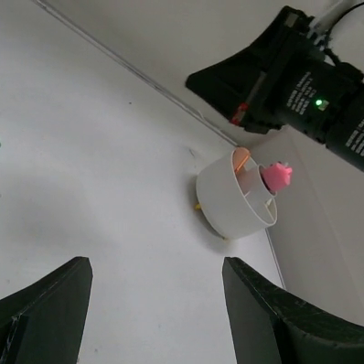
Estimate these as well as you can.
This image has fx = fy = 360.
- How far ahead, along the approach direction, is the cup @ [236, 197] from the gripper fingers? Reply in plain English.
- The axial distance from the jaws to the cup @ [236, 197] is 31.4cm.
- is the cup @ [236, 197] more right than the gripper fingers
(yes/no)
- yes
